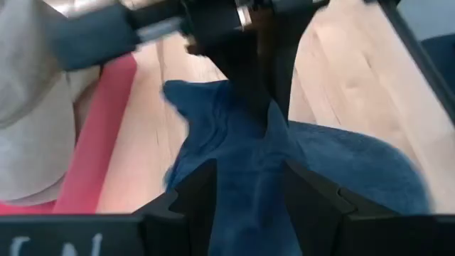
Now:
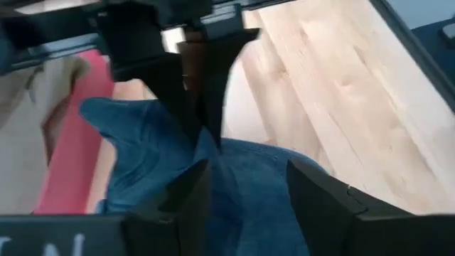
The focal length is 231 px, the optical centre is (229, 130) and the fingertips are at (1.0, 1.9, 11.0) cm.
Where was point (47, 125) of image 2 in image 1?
[78, 105]
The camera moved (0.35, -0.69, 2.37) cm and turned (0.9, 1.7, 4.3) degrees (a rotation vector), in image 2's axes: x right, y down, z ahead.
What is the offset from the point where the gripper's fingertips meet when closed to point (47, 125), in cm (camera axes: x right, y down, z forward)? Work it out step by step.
In image 1: (78, 105)
Lens distortion: small
Corrected for the turn = (78, 105) rotated by (-0.9, -1.7, -4.3) degrees = (67, 120)
Disparity in x = 67 - 47 = 20 px
Pixels from centre = 67 - 229 = -162 px
Depth = (focal length * move right - pixels from centre * move ahead) / disparity = (231 * 0.35 - (-162) * 2.37) / 20 = (80.85 - (-383.94)) / 20 = 464.79 / 20 = 23.2 cm
Right of the camera: about -18.5 cm
Down from the camera: about -0.5 cm
Offset = (right, down, depth) - fingertips = (-18.5, -0.5, 23.2) - (1.0, 1.9, 11.0) = (-19.5, -2.4, 12.2) cm
Between the fingers? no
